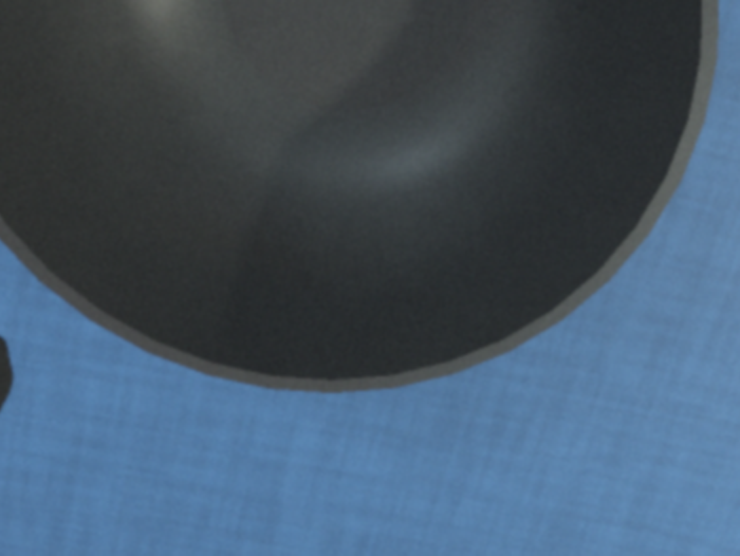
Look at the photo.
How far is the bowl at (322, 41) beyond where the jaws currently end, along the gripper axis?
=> Still 0.117 m.
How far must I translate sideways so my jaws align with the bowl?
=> 0.027 m left to line up with the bowl.
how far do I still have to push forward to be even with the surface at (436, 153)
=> Something like 0.113 m.
